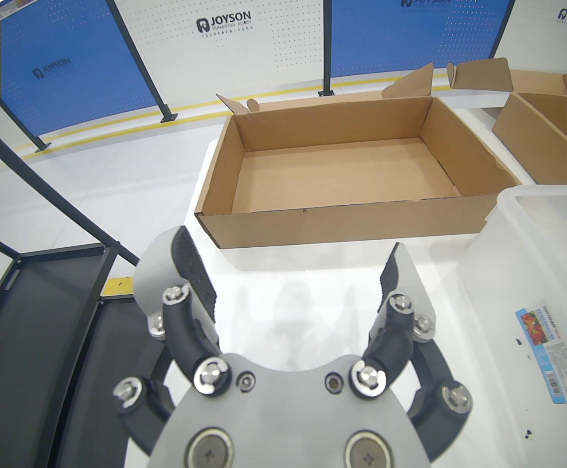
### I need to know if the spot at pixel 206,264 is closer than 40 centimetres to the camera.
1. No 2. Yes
2

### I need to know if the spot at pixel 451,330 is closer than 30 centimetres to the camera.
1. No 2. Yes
2

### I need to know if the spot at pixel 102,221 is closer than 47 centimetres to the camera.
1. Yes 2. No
2

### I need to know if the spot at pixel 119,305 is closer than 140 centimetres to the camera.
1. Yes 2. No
1

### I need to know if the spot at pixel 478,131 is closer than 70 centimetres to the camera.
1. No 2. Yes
2

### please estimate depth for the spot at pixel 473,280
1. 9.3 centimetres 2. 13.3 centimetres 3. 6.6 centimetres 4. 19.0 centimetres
4

